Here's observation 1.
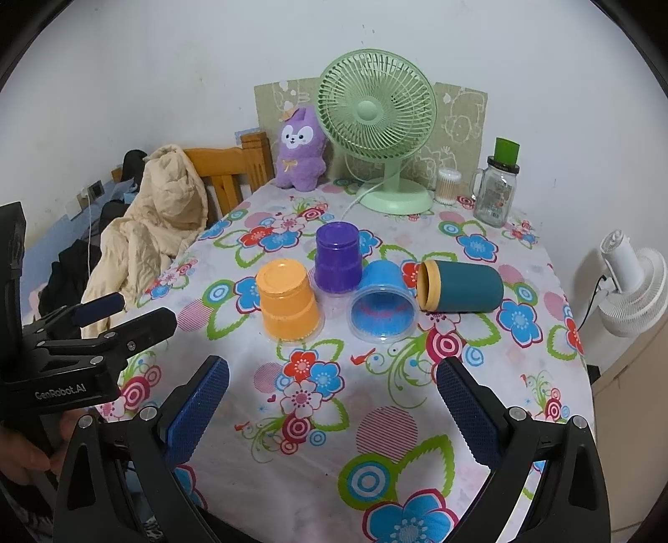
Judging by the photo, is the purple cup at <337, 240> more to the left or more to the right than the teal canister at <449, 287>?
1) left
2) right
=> 1
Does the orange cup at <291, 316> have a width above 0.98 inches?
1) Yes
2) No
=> 1
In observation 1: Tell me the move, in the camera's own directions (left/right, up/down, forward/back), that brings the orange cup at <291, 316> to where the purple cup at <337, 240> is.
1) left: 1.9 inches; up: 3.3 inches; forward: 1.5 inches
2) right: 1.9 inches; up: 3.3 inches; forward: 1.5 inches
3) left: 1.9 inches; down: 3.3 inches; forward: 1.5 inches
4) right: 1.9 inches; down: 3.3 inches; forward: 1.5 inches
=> 2
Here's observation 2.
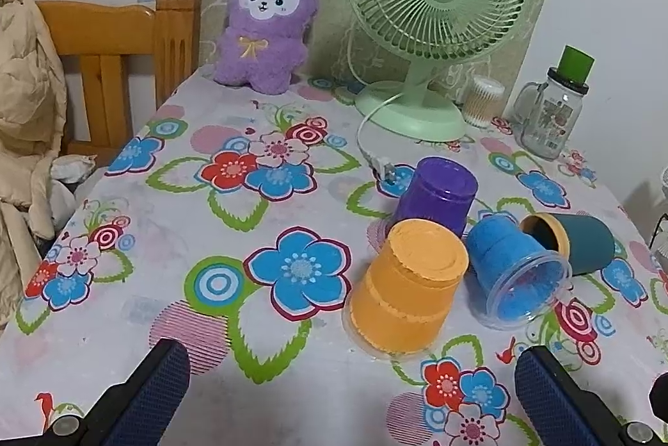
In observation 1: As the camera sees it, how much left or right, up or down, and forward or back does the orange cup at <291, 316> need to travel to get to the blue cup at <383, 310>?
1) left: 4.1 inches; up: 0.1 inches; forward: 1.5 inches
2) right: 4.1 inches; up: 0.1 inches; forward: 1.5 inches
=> 2
